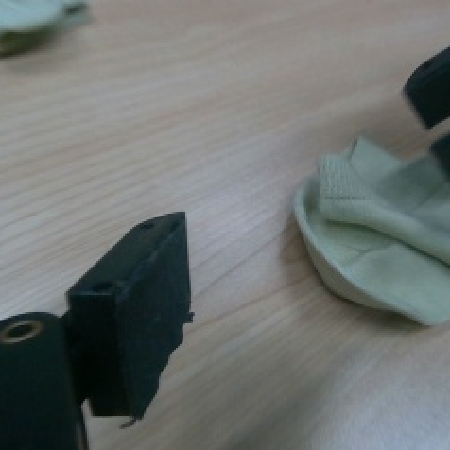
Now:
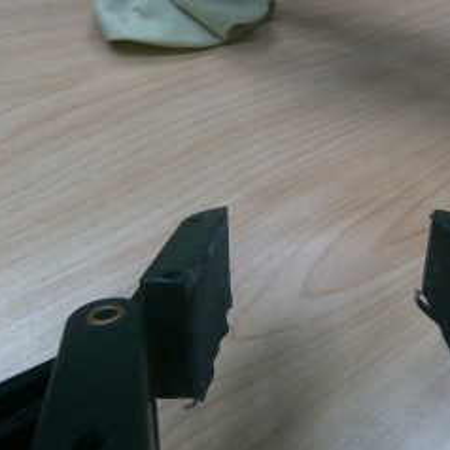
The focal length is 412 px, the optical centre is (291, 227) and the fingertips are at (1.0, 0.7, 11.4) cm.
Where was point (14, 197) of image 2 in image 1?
out of view
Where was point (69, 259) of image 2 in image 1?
out of view
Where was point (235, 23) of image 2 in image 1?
[0, 30]
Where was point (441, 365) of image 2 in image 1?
out of view
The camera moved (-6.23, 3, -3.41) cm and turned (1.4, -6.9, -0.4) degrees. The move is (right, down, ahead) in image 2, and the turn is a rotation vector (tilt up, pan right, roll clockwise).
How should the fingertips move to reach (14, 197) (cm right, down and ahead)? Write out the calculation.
Same point in image 1: out of view, so can't triangulate
Estimated depth ≈ 13.9 cm
Right of the camera ≈ -9.5 cm
Down from the camera ≈ -1.0 cm
Offset = (right, down, depth) - fingertips = (-9.5, -1.0, 13.9) - (1.0, 0.7, 11.4) = (-10.5, -1.7, 2.5) cm
Between the fingers? no
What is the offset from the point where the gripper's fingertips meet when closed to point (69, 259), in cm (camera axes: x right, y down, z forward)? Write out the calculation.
Same point in image 1: out of view, so can't triangulate
Estimated depth ≈ 13.0 cm
Right of the camera = (x - centre x) · depth / focal length = (69 - 291) · 13.0 / 412 = -7.0 cm
Down from the camera = (y - centre y) · depth / focal length = (259 - 227) · 13.0 / 412 = 1.0 cm
Offset = (right, down, depth) - fingertips = (-7.0, 1.0, 13.0) - (1.0, 0.7, 11.4) = (-8.0, 0.3, 1.6) cm
Between the fingers? no
